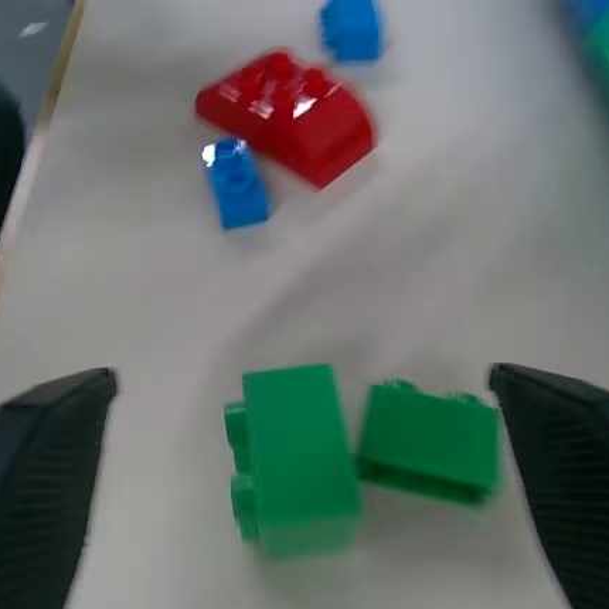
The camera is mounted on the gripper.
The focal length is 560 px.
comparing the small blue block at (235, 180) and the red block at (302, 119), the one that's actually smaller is the small blue block.
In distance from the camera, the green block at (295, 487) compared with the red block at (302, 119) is closer.
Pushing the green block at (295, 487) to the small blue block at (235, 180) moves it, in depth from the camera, farther
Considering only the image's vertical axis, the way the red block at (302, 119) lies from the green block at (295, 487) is up.
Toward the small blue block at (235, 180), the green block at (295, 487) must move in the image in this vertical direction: up.
